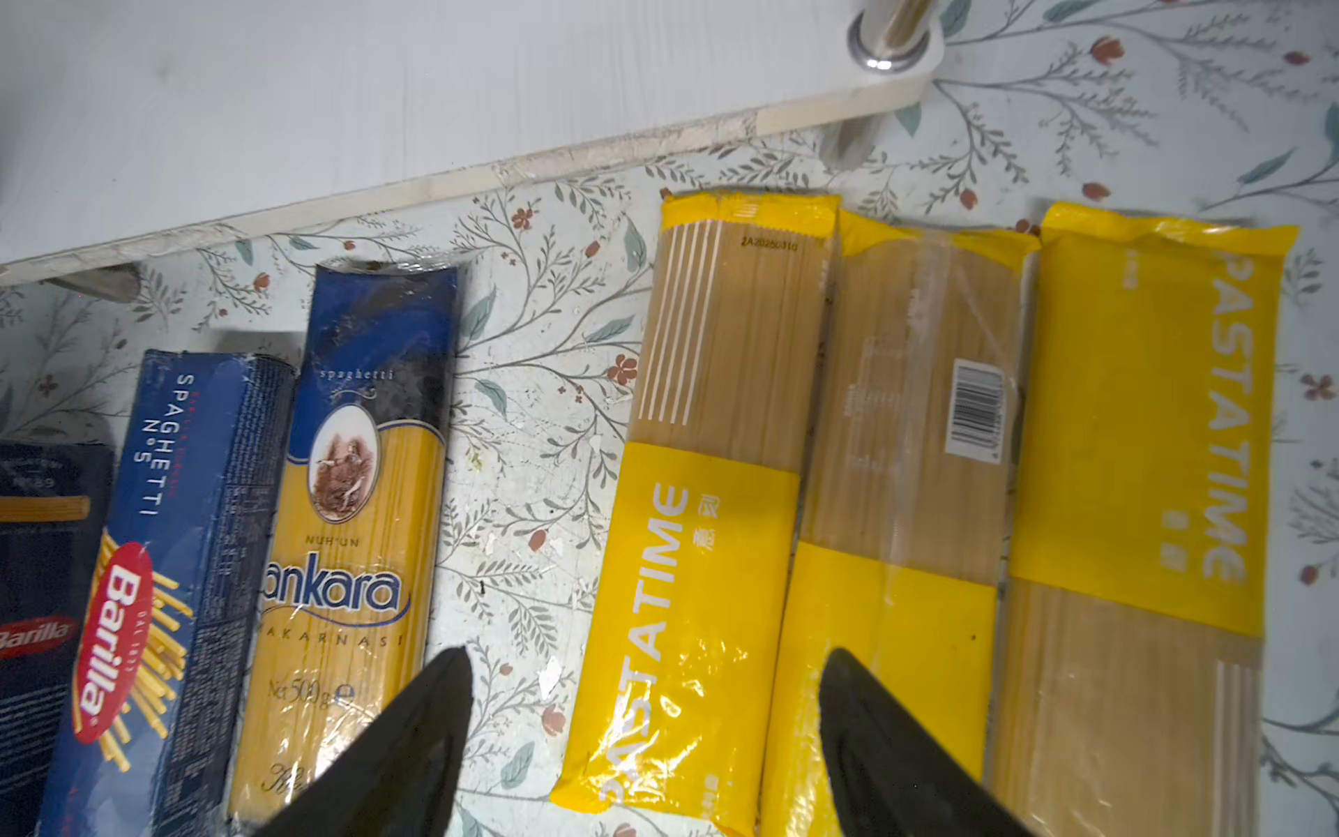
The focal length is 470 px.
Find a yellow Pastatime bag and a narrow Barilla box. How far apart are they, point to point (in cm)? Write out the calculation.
Yellow Pastatime bag: pixel (685, 626), depth ≈ 20.3 cm
Narrow Barilla box: pixel (160, 664), depth ≈ 22.2 cm
Difference across the image ≈ 24.9 cm
Depth difference = 22.2 - 20.3 = 1.9 cm
Distance = √(difference across the image² + depth difference²) = √(24.9² + 1.9²) = 25.0 cm
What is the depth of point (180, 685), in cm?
22.2
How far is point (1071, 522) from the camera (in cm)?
18.9
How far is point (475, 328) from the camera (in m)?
0.267
